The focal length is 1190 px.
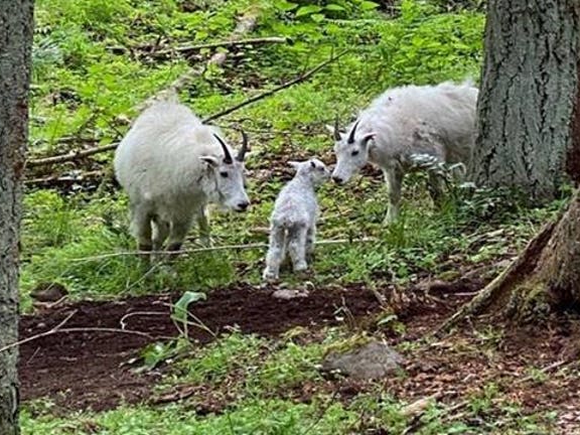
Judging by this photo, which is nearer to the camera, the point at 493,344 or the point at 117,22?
the point at 493,344

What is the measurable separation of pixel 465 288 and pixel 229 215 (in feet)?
15.8

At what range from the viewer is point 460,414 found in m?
4.84

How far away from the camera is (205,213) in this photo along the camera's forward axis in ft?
34.9

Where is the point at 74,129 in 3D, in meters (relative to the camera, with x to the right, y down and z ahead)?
(-2.49, -1.01, 13.77)

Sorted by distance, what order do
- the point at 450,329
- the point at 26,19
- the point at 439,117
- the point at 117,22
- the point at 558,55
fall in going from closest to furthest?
1. the point at 26,19
2. the point at 450,329
3. the point at 558,55
4. the point at 439,117
5. the point at 117,22

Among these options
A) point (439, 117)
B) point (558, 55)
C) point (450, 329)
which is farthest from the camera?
point (439, 117)

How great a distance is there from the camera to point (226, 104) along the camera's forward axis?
1515 centimetres

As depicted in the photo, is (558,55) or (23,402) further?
(558,55)

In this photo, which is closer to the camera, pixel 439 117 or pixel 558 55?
pixel 558 55

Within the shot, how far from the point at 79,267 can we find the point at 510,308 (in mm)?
5265

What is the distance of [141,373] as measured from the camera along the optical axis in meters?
6.78

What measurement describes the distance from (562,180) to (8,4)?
583cm

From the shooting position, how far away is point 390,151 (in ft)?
37.1

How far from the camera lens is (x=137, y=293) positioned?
9.47 metres

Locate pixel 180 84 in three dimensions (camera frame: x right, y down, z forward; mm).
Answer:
(-1468, -1794, 16028)

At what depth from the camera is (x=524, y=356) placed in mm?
5415

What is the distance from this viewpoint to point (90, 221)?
12136mm

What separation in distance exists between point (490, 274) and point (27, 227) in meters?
5.74

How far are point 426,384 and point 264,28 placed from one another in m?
14.3

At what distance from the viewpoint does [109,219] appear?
11.1 m

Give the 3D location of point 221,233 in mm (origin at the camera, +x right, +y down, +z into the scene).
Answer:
(-661, 150, 11420)

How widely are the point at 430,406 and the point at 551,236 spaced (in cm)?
136
